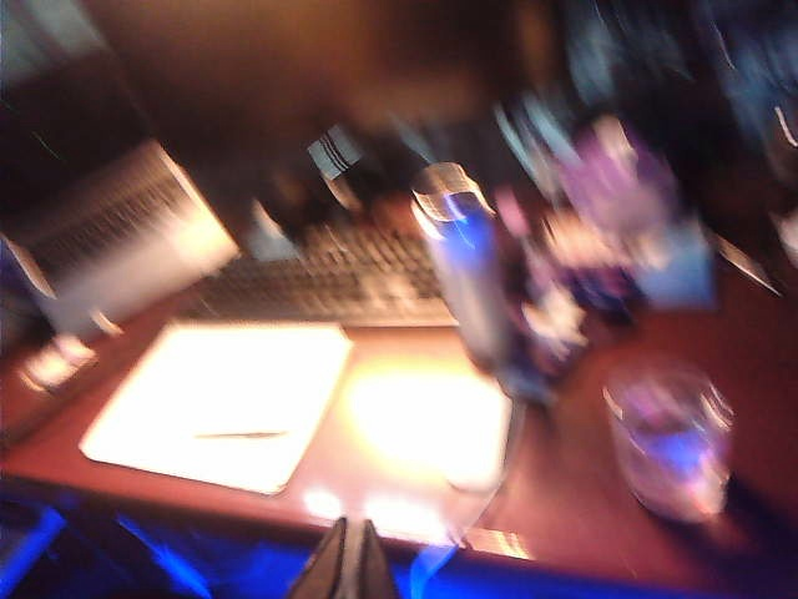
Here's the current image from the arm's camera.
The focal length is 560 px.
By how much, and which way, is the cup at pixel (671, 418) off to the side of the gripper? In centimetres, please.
The side offset from the fingertips to the cup at pixel (671, 418) works out to 21.7 centimetres right.

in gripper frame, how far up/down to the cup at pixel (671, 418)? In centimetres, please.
In the tool frame, the vertical correction needed to align with the cup at pixel (671, 418) is 22.6 centimetres down.

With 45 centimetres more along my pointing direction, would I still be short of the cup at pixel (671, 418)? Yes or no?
No

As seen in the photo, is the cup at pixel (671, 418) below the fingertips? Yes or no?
No.

